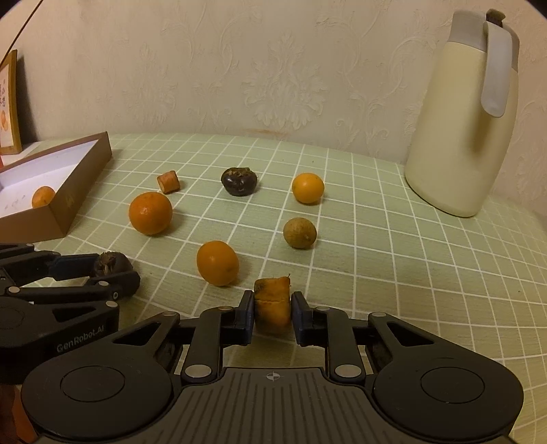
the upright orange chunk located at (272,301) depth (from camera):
13 centimetres
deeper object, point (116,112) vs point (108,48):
point (116,112)
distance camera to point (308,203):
27 centimetres
